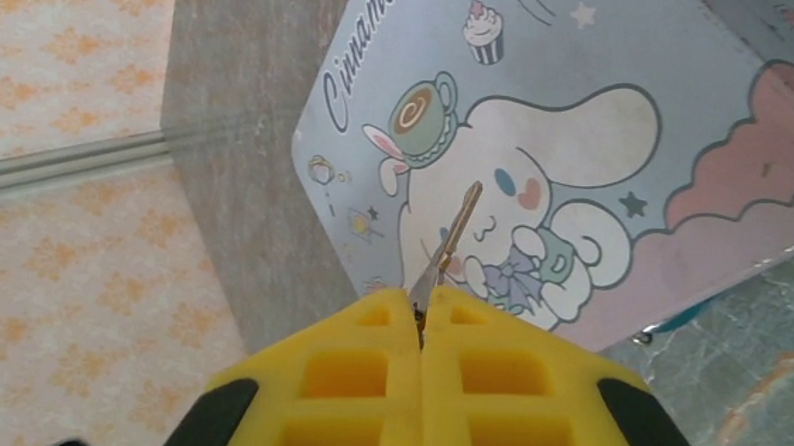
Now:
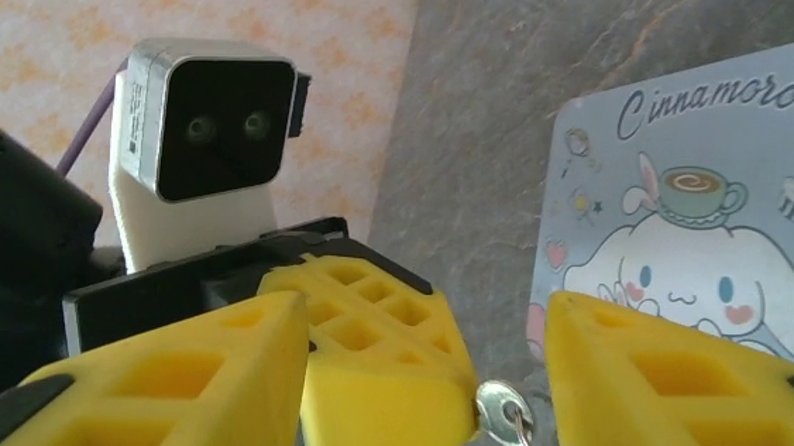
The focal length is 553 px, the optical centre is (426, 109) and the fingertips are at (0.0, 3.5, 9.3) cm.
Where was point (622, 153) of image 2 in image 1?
[353, 142]
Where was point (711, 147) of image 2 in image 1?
[400, 64]
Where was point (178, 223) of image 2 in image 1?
out of view
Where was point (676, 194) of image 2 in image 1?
[410, 135]
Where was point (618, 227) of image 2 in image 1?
[398, 215]
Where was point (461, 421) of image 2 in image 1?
out of view
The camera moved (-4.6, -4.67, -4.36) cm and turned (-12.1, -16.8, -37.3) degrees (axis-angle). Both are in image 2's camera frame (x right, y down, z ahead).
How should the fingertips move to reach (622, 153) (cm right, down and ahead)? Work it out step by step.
In image 1: (353, 142)
Lens distortion: small
Corrected for the turn = (353, 142) rotated by (12.1, 16.8, 37.3) degrees = (538, 32)
Shift in y = 32 − 153 = -121 px
Pixels from centre = 32 − 109 = -77 px
Depth = (focal length × move down − pixels from centre × move ahead) ÷ shift = (553 × (-4.67) − (-77) × (-4.36)) ÷ (-121) = (-2582.51 − 335.72) ÷ (-121) = -2918.23 ÷ (-121) = 24.1 cm
Right of the camera = (x − centre x) × depth ÷ focal length = (622 − 426) × 24.1 ÷ 553 = 8.5 cm
Down from the camera = (y − centre y) × depth ÷ focal length = (153 − 109) × 24.1 ÷ 553 = 1.9 cm
From the fingertips = (right, down, depth) − fingertips = (8.5, 1.9, 24.1) − (0.0, 3.5, 9.3) = (8.5, -1.6, 14.8) cm
If I closed now, would that point be between the fingertips? no
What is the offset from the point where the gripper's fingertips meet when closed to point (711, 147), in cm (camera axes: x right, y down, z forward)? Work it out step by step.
In image 1: (400, 64)
Lens distortion: small
Corrected for the turn = (400, 64) rotated by (12.1, 16.8, 37.3) degrees = (631, -7)
Shift in y = -7 − 147 = -154 px
Pixels from centre = -7 − 109 = -116 px
Depth = (focal length × move down − pixels from centre × move ahead) ÷ shift = (553 × (-4.67) − (-116) × (-4.36)) ÷ (-154) = (-2582.51 − 505.76) ÷ (-154) = -3088.27 ÷ (-154) = 20.1 cm
Right of the camera = (x − centre x) × depth ÷ focal length = (711 − 426) × 20.1 ÷ 553 = 10.4 cm
Down from the camera = (y − centre y) × depth ÷ focal length = (147 − 109) × 20.1 ÷ 553 = 1.4 cm
From the fingertips = (right, down, depth) − fingertips = (10.4, 1.4, 20.1) − (0.0, 3.5, 9.3) = (10.4, -2.1, 10.8) cm
If I closed now, would that point be between the fingertips? no
